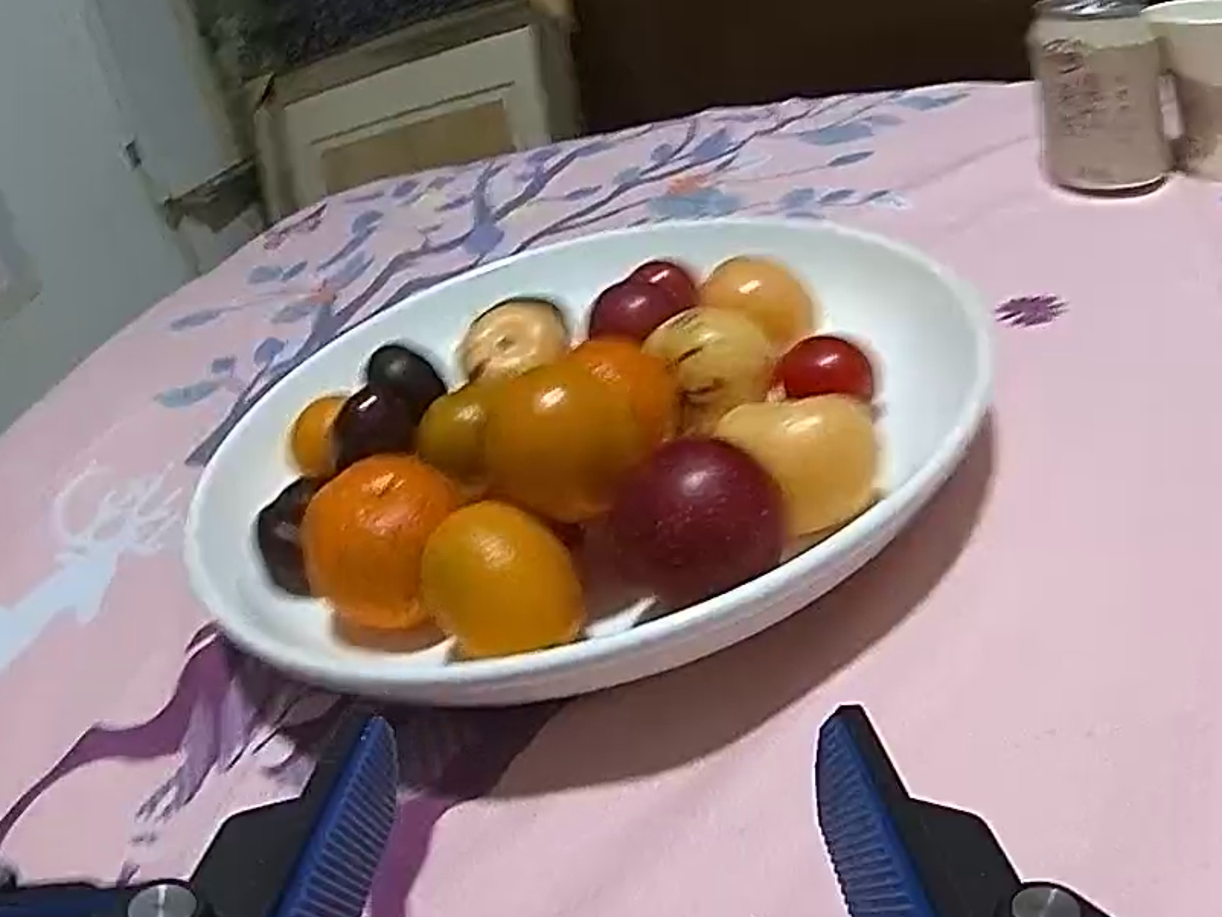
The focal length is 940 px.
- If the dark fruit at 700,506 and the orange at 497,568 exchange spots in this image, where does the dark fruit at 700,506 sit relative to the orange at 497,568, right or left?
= left
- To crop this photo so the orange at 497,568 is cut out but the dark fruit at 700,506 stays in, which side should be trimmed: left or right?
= left
